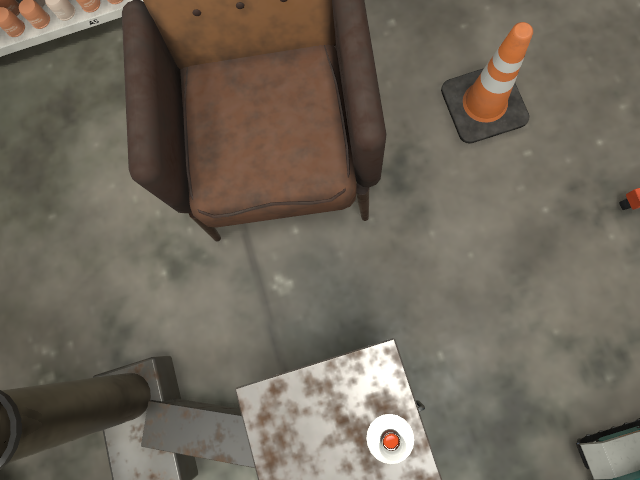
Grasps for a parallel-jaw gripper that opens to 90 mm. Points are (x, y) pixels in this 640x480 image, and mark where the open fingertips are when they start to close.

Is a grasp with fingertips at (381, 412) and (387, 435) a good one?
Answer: Yes

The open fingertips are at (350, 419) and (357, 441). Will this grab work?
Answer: No

